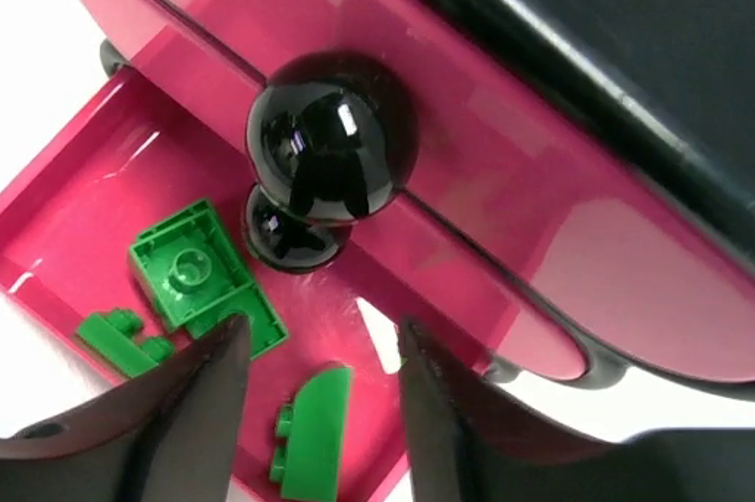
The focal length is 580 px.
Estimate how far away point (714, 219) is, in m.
0.08
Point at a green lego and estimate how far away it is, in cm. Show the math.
Location: (306, 466)
Edges: (301, 499), (316, 375)
Apparent span = √((316 - 301)² + (499 - 375)²) = 125 px
Physical span ≈ 4.3 cm
Distance from the camera = focal length · physical span / apparent span = 580 · 4.3 / 125 = 20.0 cm
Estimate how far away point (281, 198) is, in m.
0.10
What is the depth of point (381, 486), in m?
0.20
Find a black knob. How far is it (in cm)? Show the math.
Location: (332, 135)
Edges: (251, 161), (414, 161)
Apparent span = 414 - 251 = 163 px
Physical span ≈ 2.8 cm
Distance from the camera = focal length · physical span / apparent span = 580 · 2.8 / 163 = 10.0 cm
